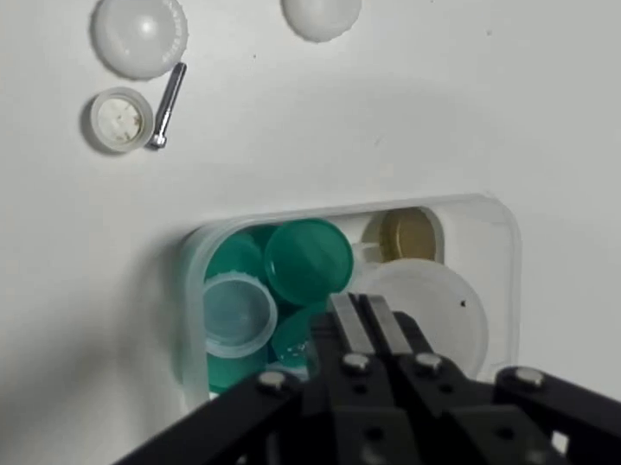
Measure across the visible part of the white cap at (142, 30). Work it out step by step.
Actual span ~ 4.1 cm
Edges: (92, 30), (187, 30)
Span in pixels = 187 - 92 = 95 px
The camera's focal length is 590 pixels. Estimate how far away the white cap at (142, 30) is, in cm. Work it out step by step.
Depth = focal length * actual span / span in pixels = 590 * 4.1 / 95 = 25.5 cm
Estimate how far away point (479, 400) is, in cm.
11.3
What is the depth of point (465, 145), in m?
0.351
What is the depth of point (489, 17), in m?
0.344
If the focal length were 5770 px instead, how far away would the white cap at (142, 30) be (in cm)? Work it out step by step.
Depth = focal length * actual span / span in pixels = 5770 * 4.1 / 95 = 249.0 cm
